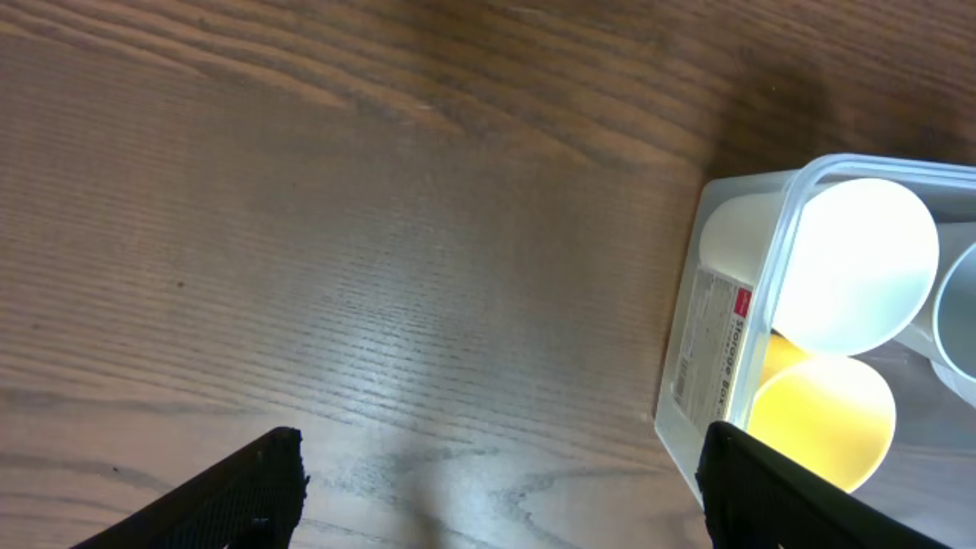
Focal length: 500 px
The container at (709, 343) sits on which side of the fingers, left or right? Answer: The answer is right.
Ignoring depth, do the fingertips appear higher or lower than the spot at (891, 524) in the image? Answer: In the image, the fingertips appear higher than the spot at (891, 524).
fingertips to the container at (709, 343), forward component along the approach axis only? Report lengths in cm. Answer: Close to 13.6 cm.
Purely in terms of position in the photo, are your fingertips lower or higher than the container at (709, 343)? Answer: In the photo, the fingertips appear lower than the container at (709, 343).
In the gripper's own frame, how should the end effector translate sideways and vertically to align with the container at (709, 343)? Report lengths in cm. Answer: The gripper should go 10.9 cm right and 6.7 cm down.
